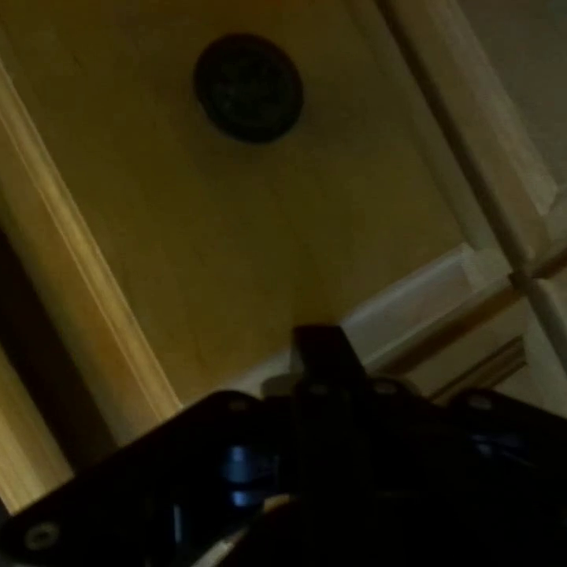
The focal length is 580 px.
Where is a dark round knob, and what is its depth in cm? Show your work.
Position in the image: (247, 81)
Opposite edges: (219, 39), (279, 135)
Span in the image = √((279 - 219)² + (135 - 39)²) = 113 px
Real span ≈ 3.3 cm
Depth = focal length · real span / span in the image = 580 · 3.3 / 113 = 16.9 cm
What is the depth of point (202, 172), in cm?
16.5
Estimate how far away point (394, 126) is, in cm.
19.0
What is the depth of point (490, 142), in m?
0.211
